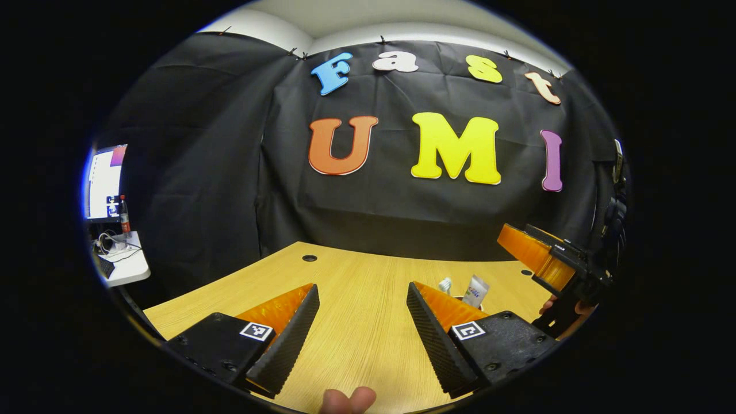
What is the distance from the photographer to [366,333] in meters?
0.254

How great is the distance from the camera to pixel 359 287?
1.349 ft

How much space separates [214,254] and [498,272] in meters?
1.013

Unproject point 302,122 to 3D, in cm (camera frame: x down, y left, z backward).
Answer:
(-42.9, 26.8, -66.7)

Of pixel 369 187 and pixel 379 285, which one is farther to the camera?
pixel 369 187

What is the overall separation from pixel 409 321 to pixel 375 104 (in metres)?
0.802

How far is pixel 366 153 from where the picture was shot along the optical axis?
2.113 ft

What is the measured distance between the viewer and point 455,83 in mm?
508

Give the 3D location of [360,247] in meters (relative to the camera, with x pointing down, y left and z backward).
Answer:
(0.152, 0.017, -0.656)

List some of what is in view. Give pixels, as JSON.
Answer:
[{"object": "small white desk", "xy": [130, 265]}, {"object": "bottle", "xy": [123, 214]}, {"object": "toothpaste tube", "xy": [476, 290]}, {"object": "lit monitor", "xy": [106, 181]}]

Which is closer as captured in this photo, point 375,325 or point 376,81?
point 375,325

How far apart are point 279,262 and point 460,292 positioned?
0.513 metres

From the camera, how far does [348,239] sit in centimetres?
66.3

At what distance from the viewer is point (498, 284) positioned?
38.6cm

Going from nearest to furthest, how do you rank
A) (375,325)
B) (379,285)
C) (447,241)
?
(375,325)
(379,285)
(447,241)

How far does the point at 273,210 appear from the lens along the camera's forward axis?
0.710 metres

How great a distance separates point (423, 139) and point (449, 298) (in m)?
0.607

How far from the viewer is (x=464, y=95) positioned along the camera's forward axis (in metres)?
0.510
